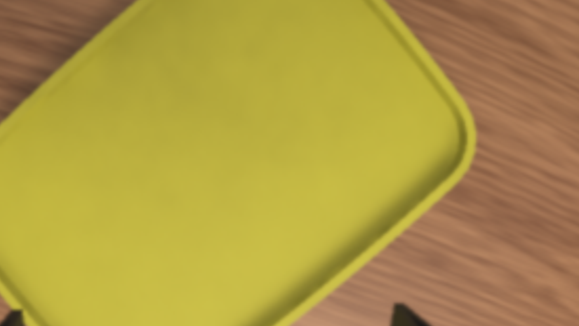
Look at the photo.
How far does the tray near (211, 167) sit from the spot at (388, 99) (cm)?
=> Straight line: 9.0 centimeters.
What distance is there between the spot at (302, 177) and the spot at (489, 217) (cm)?
=> ~10.1 centimeters
What's the distance between the spot at (53, 322) and the spot at (100, 156) (cm)?
=> Looks like 8.7 centimeters.
How far away does the tray near (211, 167) sit from the point where this was shot (cm)?
=> I'd say 25.9 centimeters.
What's the distance from my viewpoint to the spot at (26, 123) (cm)?
=> 24.8 centimeters, roughly.
The spot at (489, 217) — depth (cm)?
=> Somewhere near 27.9 centimeters.
Is it more than 50 centimeters from the camera to the spot at (388, 99)?
=> no
Camera-to-spot at (24, 173) range (cm)?
=> It's 24.8 centimeters away.
